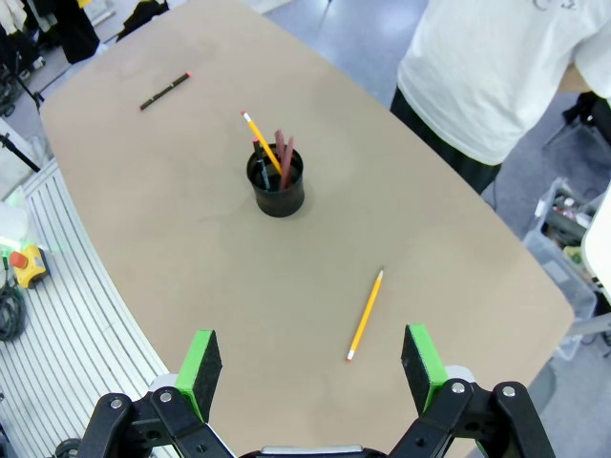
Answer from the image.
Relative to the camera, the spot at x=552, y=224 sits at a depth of 1356 mm.
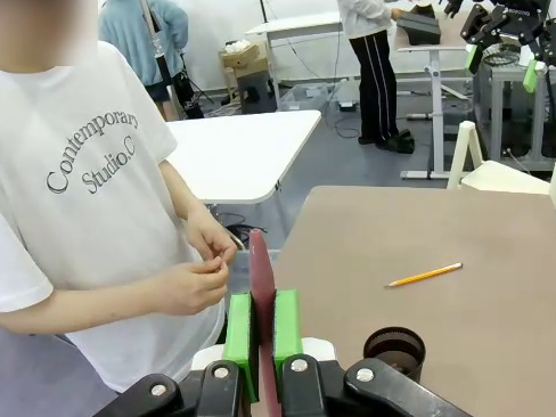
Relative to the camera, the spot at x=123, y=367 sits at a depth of 683 mm.
